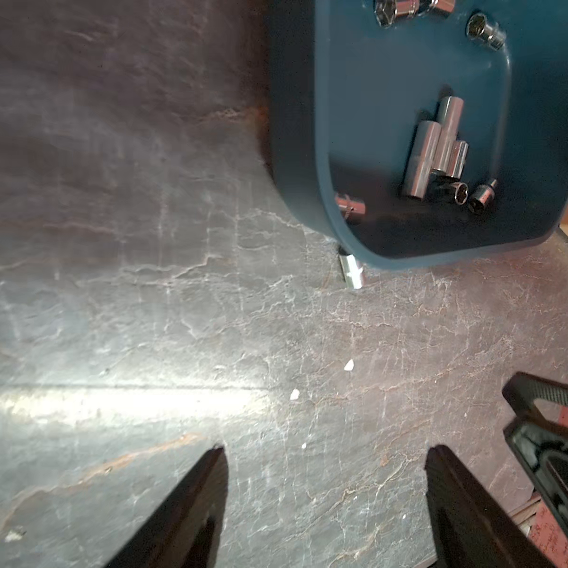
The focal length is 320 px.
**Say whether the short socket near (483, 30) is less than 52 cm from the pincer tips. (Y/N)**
Y

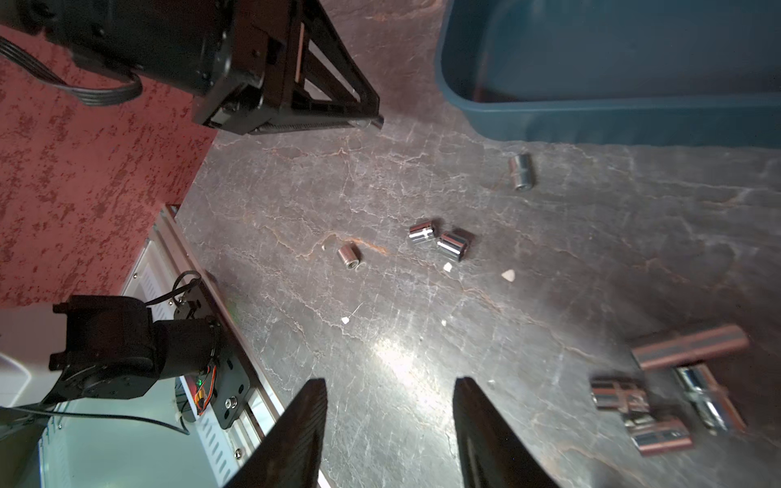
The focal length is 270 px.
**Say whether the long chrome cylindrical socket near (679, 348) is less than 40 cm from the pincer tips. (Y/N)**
Y

